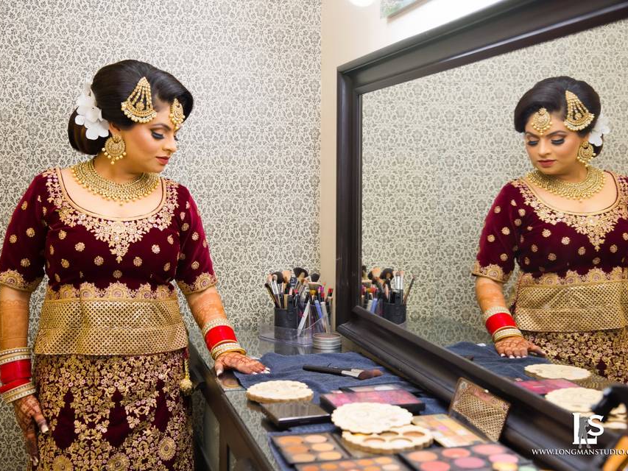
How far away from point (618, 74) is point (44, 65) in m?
1.59

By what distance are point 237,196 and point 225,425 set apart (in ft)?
3.05

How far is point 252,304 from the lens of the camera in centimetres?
214

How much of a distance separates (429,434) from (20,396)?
94 cm

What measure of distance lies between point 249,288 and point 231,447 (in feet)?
2.88

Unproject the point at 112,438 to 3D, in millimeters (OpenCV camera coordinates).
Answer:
(-463, 467, 1437)

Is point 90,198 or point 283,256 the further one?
point 283,256

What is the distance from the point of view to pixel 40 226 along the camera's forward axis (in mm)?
1440

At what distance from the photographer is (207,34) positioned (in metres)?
2.04

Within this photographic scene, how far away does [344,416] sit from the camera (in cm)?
111

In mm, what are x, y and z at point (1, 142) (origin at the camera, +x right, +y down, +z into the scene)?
(-924, -275, 1852)

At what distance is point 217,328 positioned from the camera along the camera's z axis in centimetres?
157

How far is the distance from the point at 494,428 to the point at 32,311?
1451 millimetres

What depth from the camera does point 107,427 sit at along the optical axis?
4.70ft

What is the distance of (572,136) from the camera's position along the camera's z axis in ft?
3.35

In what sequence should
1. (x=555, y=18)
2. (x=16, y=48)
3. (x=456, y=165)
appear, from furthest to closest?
(x=16, y=48)
(x=456, y=165)
(x=555, y=18)

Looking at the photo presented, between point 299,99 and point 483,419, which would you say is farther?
point 299,99

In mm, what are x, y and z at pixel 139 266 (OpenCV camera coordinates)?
(-403, 71, 1445)

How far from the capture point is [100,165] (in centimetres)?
150

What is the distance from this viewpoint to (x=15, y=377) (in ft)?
4.66

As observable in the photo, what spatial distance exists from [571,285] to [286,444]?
56 cm

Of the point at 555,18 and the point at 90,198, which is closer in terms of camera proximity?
the point at 555,18

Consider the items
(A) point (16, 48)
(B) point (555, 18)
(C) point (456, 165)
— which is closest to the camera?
(B) point (555, 18)
